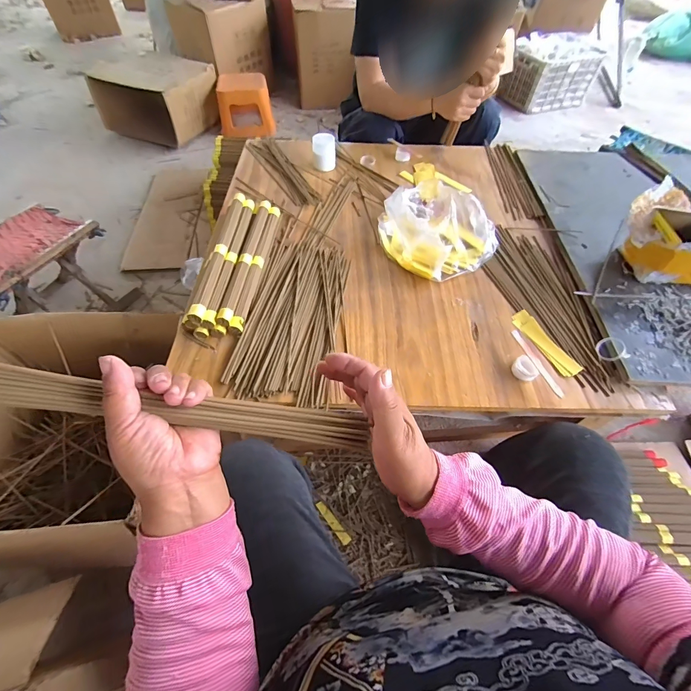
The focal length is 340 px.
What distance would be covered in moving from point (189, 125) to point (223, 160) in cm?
62.1

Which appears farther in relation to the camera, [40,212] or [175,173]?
[175,173]

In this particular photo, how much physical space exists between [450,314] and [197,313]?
0.417 meters

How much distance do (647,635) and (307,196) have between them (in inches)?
31.83

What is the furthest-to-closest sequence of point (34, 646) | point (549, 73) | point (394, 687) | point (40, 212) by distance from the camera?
point (549, 73) → point (40, 212) → point (34, 646) → point (394, 687)

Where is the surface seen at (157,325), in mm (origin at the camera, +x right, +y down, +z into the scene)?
(-377, -39, 686)

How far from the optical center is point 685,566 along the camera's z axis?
60.7 cm

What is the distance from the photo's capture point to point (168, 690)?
0.226 metres

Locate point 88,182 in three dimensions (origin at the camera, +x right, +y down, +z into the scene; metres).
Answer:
(-1.146, -0.726, 1.524)

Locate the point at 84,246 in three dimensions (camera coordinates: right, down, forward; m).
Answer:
(-0.986, -0.373, 1.293)

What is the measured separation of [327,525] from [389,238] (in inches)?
25.83

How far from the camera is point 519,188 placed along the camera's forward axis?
2.656ft

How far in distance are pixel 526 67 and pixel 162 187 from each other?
2005 millimetres

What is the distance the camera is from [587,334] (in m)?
0.570

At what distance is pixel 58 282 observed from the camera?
1.168m

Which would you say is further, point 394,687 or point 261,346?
point 261,346

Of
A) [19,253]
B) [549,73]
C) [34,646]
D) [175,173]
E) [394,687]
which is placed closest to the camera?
[394,687]

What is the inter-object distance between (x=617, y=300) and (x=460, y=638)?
1.989ft

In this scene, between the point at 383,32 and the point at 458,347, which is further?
the point at 383,32

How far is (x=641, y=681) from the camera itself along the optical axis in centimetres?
18.8

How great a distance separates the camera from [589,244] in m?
0.678

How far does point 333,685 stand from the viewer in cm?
21.5

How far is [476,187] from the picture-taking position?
32.15 inches
